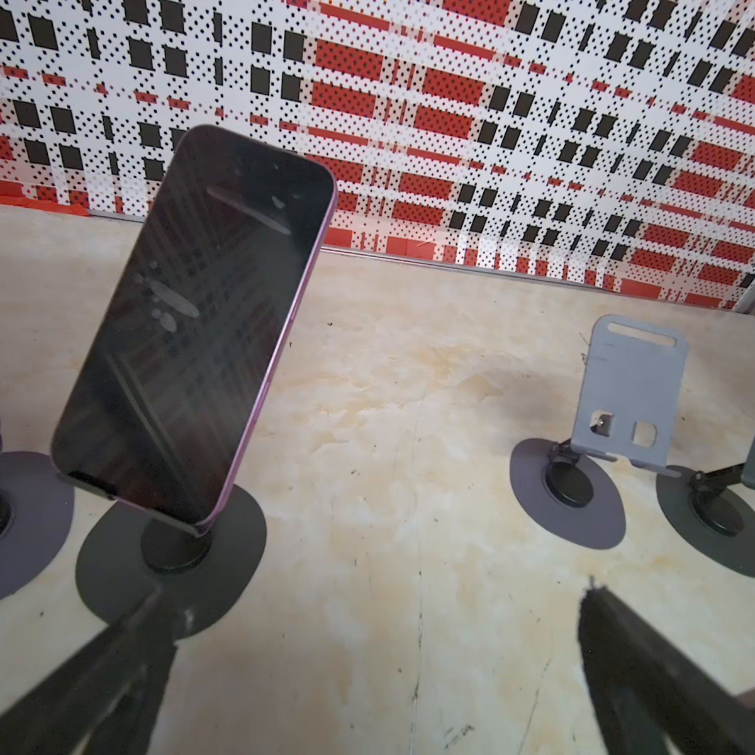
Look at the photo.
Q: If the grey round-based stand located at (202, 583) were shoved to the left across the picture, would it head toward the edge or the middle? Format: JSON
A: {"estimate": "the edge"}
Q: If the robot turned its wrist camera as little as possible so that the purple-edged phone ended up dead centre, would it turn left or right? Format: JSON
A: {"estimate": "left"}
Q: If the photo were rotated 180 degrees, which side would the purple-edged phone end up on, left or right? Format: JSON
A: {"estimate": "right"}
